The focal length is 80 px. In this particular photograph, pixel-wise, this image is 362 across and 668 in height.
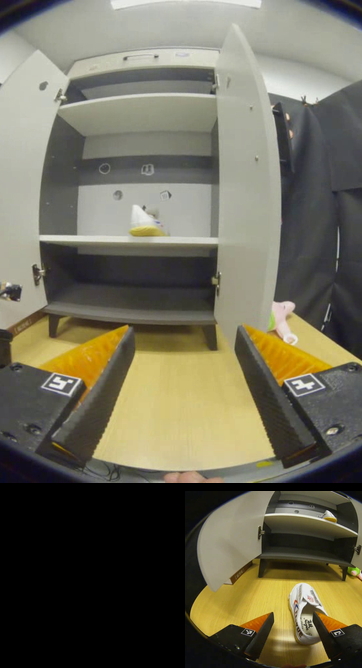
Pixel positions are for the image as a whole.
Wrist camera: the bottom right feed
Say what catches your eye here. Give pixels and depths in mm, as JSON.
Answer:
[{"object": "wooden floor", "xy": [250, 599], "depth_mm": 268}, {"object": "shoe cabinet", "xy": [309, 555], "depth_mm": 318}]

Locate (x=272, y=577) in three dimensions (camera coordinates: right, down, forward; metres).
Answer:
(-0.007, -0.013, 0.384)

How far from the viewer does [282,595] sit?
27.7 cm

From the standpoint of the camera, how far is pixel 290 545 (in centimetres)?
51.0

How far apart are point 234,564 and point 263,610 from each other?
16.8cm

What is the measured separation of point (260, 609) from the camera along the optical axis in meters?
0.23

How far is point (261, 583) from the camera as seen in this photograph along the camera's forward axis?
0.34m

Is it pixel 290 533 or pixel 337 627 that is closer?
pixel 337 627

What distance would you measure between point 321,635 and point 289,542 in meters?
0.59

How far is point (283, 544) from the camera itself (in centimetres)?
51.3

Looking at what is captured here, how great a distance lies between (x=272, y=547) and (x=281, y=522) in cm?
21.0

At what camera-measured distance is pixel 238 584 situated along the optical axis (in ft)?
1.14

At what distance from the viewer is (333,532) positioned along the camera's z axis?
257mm

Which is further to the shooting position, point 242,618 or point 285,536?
point 285,536

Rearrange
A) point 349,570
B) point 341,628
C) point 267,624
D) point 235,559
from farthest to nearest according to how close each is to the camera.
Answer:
point 349,570 > point 235,559 > point 267,624 > point 341,628

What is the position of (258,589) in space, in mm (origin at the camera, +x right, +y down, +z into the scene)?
(-61, 43, 313)

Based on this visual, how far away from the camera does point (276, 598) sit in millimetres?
267

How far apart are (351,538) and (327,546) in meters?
0.24
